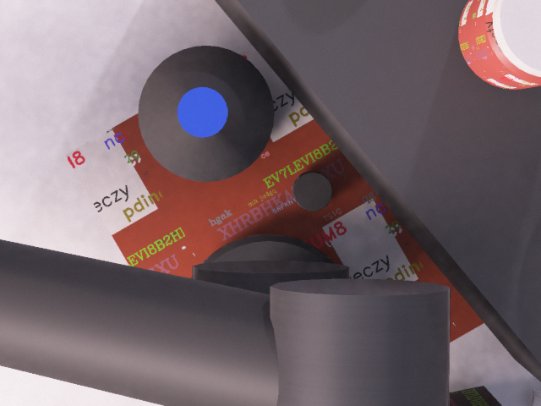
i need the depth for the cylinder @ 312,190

The cylinder @ 312,190 has a depth from the camera of 1.26 m.

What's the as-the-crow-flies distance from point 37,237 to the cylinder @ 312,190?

The actual distance between point 37,237 and the cylinder @ 312,190 is close to 0.22 m.

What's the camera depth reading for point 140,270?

From the viewpoint of this photo, point 140,270 is 1.04 m away.

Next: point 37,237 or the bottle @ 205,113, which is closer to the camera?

Comparing how far point 37,237 and the bottle @ 205,113 are from the camera, the nearer is the bottle @ 205,113.

